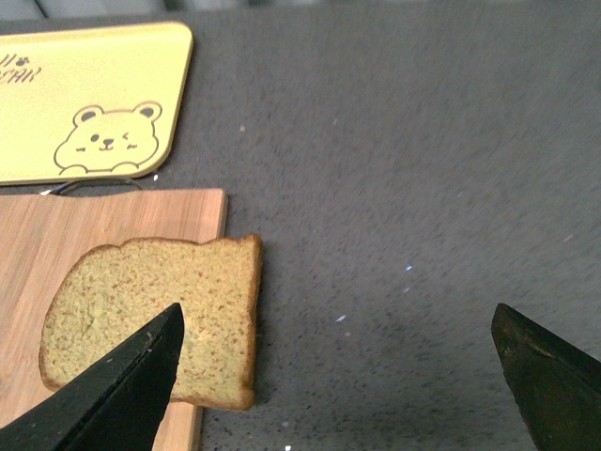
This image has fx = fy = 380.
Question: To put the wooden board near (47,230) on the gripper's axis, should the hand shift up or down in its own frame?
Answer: Move the gripper down.

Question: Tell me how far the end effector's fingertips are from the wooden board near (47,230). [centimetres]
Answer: Around 30 cm, I'd say.

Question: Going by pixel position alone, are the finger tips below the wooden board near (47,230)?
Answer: Yes.

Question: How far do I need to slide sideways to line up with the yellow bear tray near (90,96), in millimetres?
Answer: 238 mm to the left, more or less.

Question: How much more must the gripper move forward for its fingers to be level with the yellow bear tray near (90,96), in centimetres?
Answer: Around 35 cm forward.

